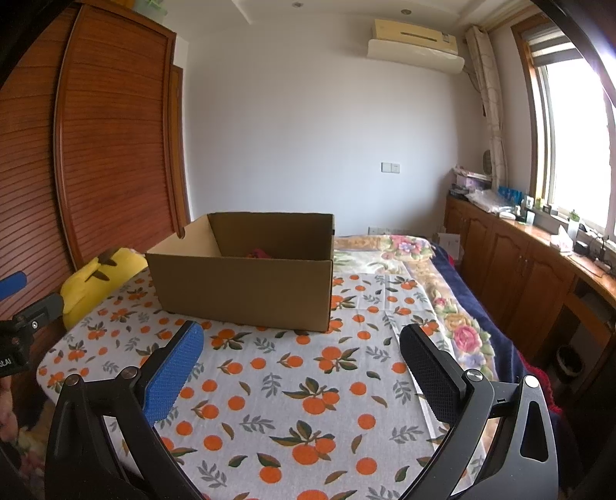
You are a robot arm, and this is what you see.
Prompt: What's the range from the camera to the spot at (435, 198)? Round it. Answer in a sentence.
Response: The z-distance from the camera to the spot at (435, 198) is 1.94m.

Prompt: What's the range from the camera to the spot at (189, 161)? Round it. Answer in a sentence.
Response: The z-distance from the camera to the spot at (189, 161) is 2.07m.

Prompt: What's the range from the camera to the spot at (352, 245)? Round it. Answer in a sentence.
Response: The z-distance from the camera to the spot at (352, 245) is 1.32m.

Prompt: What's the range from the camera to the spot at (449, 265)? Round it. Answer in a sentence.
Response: The z-distance from the camera to the spot at (449, 265) is 1.08m.

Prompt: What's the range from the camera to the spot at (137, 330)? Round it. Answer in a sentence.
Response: The z-distance from the camera to the spot at (137, 330) is 0.33m.

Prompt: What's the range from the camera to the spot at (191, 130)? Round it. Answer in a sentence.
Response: The z-distance from the camera to the spot at (191, 130) is 1.93m.

